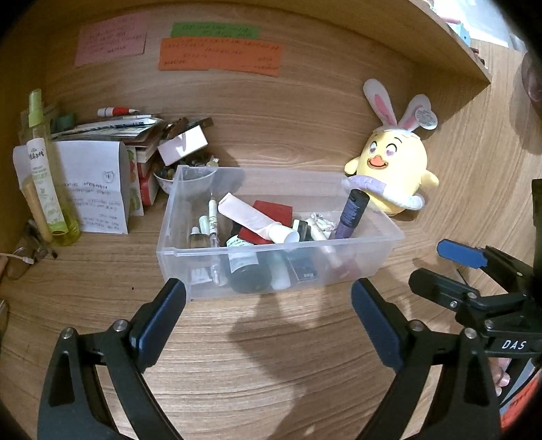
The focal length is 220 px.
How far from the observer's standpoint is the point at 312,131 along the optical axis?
400 mm

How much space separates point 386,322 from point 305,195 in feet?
0.926

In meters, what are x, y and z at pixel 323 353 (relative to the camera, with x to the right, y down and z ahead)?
(0.050, 0.125, 0.170)

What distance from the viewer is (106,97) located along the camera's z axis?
247 mm

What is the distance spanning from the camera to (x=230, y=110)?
33.8cm

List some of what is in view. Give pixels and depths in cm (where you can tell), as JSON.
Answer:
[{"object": "green spray bottle", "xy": [46, 176]}, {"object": "clear plastic bin", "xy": [184, 253]}, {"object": "small bowl", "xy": [165, 178], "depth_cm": 29.0}, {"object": "black cap", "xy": [351, 213], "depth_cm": 24.9}, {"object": "white paper box", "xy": [92, 183], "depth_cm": 20.0}, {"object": "pink tube", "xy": [247, 218], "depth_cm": 23.6}]

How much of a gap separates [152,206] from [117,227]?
79mm

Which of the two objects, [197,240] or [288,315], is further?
[197,240]

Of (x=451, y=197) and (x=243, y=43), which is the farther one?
(x=451, y=197)

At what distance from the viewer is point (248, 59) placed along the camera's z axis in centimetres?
28.8

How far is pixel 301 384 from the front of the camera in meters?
0.143

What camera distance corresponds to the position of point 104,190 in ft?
0.685

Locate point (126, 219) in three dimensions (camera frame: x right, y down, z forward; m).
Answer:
(-0.194, -0.001, 0.242)

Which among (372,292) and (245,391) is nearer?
(372,292)

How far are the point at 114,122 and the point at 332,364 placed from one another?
0.383 m

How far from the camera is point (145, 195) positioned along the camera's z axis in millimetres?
279

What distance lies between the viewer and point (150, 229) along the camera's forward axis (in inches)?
10.60
